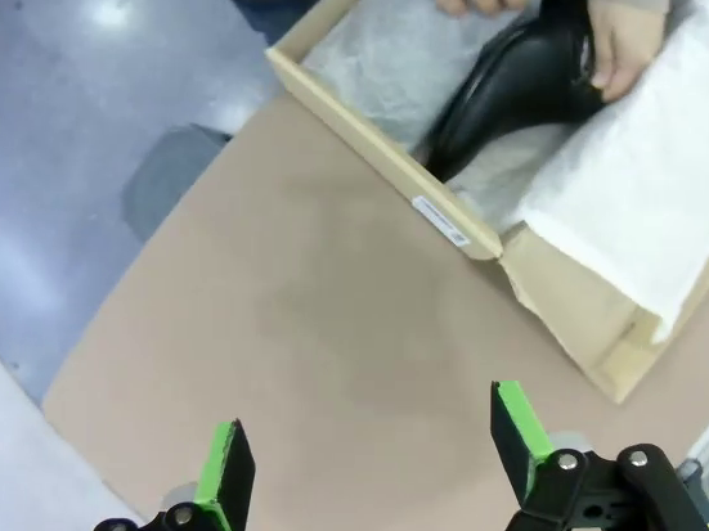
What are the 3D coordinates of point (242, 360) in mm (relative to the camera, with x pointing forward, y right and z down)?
(424, -106, 90)

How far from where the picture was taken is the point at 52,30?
1246 millimetres

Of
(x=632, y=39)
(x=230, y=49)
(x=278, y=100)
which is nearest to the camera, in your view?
(x=632, y=39)

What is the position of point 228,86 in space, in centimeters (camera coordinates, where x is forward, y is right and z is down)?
(124.7, -36.1, -52.0)

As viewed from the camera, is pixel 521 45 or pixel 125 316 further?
pixel 125 316

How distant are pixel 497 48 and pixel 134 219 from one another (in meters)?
0.840

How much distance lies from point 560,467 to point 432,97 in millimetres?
285

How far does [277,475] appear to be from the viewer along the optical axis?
430 millimetres

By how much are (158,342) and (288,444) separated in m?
0.163

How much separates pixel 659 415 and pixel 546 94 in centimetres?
36.2

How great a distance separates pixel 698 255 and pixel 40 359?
1690mm

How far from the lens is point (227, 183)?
41.5 centimetres

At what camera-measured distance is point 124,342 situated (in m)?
0.427

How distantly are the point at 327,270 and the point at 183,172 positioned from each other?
1.983 feet

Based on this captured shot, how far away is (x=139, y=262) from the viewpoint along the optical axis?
1.387 ft

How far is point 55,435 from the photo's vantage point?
125.6cm

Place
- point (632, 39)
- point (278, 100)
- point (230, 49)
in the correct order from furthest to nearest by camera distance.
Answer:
point (230, 49) → point (278, 100) → point (632, 39)

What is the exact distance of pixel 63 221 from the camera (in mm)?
1276

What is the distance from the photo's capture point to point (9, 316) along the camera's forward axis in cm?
129.5

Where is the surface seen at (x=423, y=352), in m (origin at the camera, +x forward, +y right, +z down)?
(0.419, 0.064, 0.080)

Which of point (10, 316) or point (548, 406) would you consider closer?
point (548, 406)

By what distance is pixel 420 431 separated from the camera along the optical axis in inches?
16.67

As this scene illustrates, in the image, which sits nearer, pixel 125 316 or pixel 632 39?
pixel 632 39
